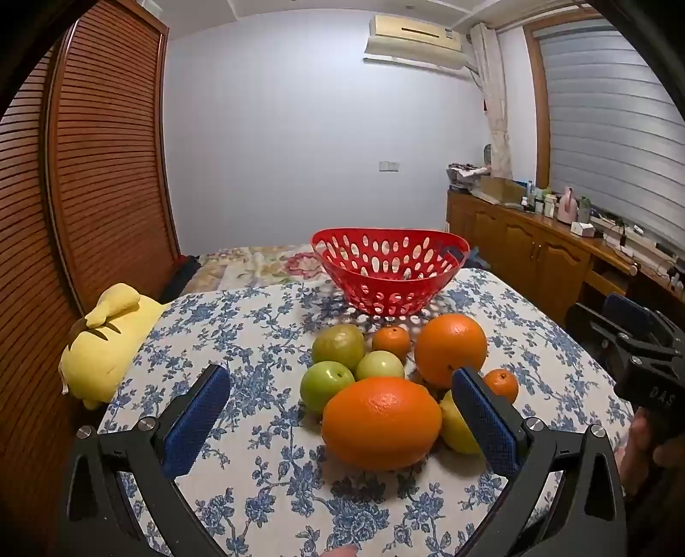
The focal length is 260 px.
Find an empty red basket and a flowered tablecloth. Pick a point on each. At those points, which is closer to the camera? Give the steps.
Empty red basket: at (387, 267), depth ≈ 49.8 cm
Flowered tablecloth: at (256, 471), depth ≈ 18.1 cm
Depths: 18.1 < 49.8
Answer: flowered tablecloth
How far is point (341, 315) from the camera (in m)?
0.40
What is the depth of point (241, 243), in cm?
213.5
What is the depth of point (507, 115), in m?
1.51
